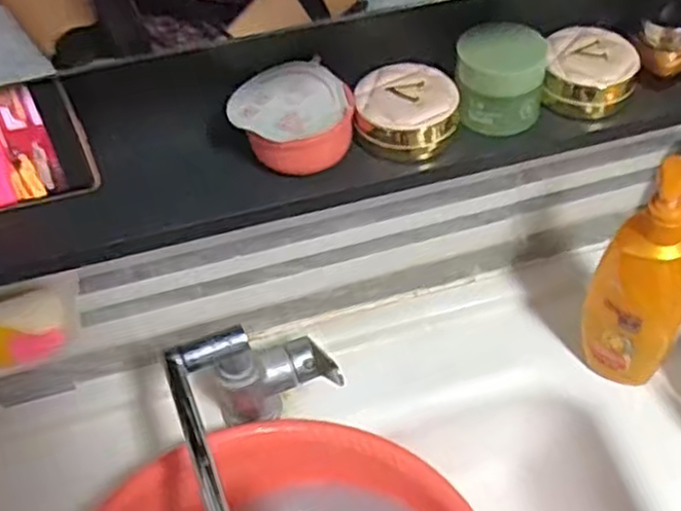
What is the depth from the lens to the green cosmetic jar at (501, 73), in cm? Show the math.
Edge pixels: (501, 22), (501, 137)
True span across the line of sight ≈ 8.0 cm
Span in pixels = 137 - 22 = 115 px
Focal length ≈ 740 px
Depth = focal length · true span / span in pixels = 740 · 8.0 / 115 = 51.5 cm
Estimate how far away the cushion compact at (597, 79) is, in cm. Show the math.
Edge pixels: (546, 69), (640, 69)
True span across the line of sight ≈ 6.9 cm
Span in pixels = 640 - 546 = 94 px
Depth = focal length · true span / span in pixels = 740 · 6.9 / 94 = 54.3 cm
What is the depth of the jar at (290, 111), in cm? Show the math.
Edge pixels: (226, 117), (353, 117)
True span across the line of sight ≈ 8.5 cm
Span in pixels = 353 - 226 = 127 px
Depth = focal length · true span / span in pixels = 740 · 8.5 / 127 = 49.5 cm
